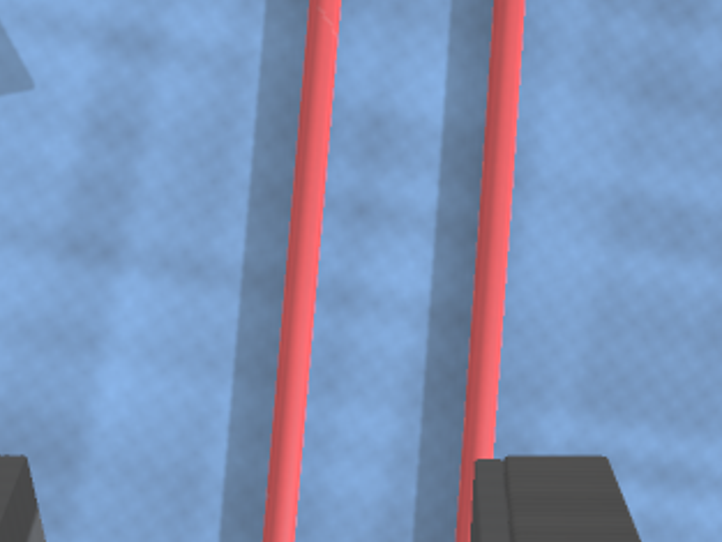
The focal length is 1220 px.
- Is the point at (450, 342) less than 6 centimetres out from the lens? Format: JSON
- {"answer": false}
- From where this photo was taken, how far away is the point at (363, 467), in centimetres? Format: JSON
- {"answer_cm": 11.7}
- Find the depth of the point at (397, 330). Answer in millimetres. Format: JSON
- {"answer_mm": 118}
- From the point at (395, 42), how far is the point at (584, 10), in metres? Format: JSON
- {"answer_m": 0.019}
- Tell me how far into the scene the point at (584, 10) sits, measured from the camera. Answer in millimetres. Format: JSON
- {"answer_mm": 122}
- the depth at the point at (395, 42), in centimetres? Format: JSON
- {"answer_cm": 12.0}
